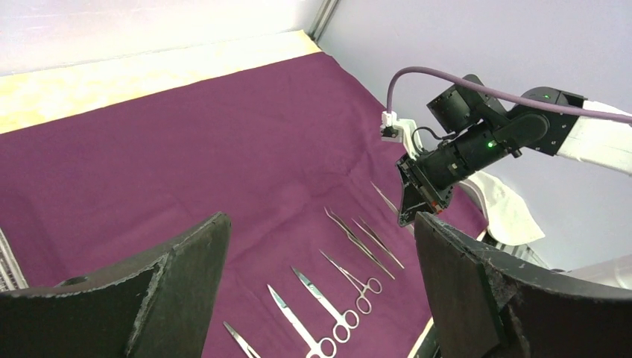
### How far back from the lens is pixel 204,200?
~48.9 cm

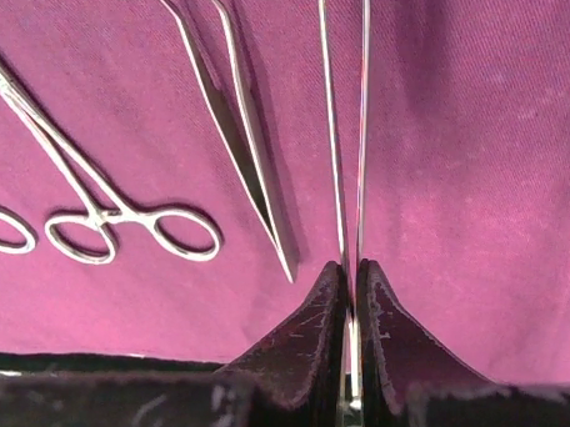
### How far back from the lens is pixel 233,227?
~19.2 cm

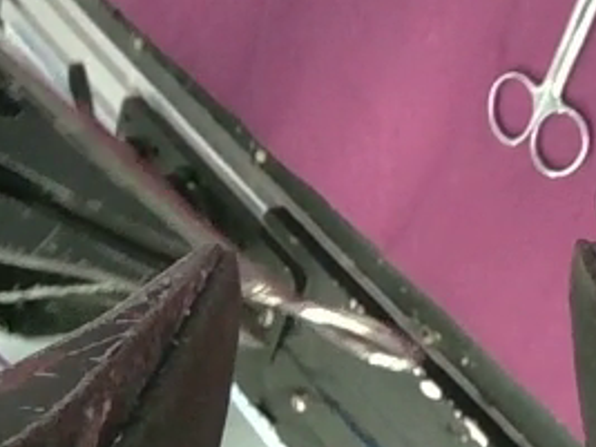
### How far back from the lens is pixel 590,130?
~37.7 cm

